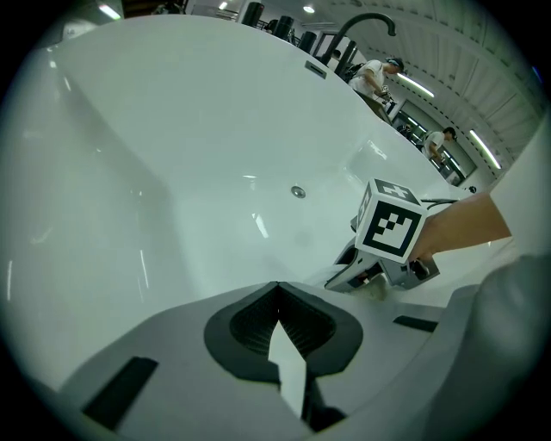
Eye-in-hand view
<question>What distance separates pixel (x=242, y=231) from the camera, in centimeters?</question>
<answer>32.9</answer>
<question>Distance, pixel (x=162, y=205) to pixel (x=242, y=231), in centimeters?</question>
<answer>21.9</answer>
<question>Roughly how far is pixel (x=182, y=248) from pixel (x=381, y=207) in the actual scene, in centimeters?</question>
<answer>34.3</answer>
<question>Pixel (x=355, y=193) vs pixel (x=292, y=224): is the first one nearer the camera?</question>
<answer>Nope</answer>
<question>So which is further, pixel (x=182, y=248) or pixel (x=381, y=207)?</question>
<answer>pixel (x=182, y=248)</answer>
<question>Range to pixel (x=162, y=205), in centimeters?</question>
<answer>26.5</answer>
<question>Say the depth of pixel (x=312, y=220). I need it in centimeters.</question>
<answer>45.4</answer>
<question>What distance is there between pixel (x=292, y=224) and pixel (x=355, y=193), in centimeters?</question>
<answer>55.5</answer>
